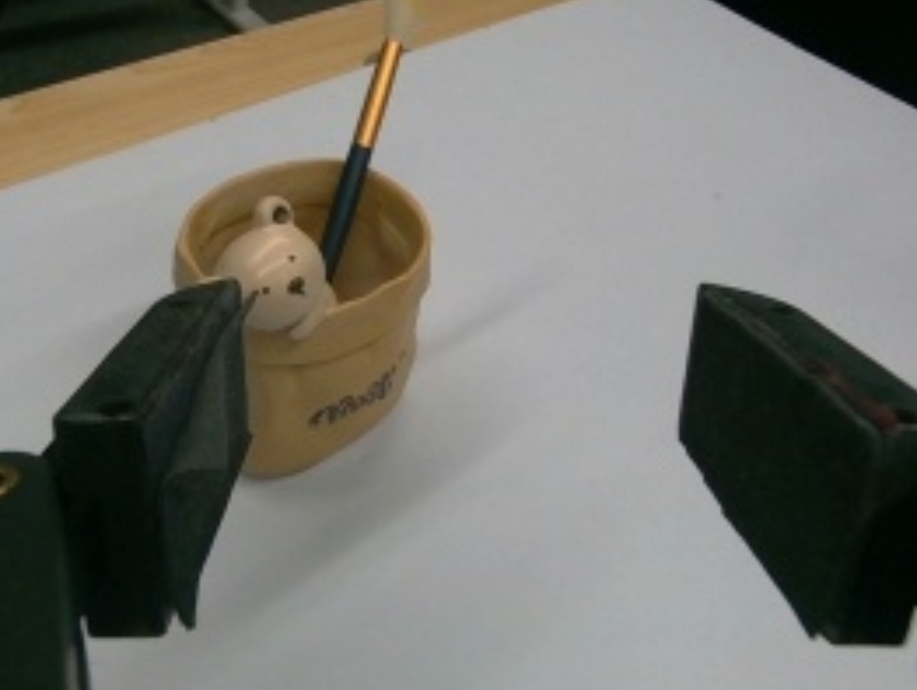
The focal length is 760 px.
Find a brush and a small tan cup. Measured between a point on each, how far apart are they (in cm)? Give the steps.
Brush: pixel (365, 145), depth ≈ 24.4 cm
Small tan cup: pixel (327, 341), depth ≈ 21.6 cm
Offset across the image ≈ 6.2 cm
Depth offset = 24.4 - 21.6 = 2.8 cm
Total distance = sqrt(offset across the image^2 + depth offset^2) = sqrt(6.2^2 + 2.8^2) = 6.8 cm
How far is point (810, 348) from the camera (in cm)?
8.2
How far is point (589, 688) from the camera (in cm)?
22.5
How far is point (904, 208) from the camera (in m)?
0.411
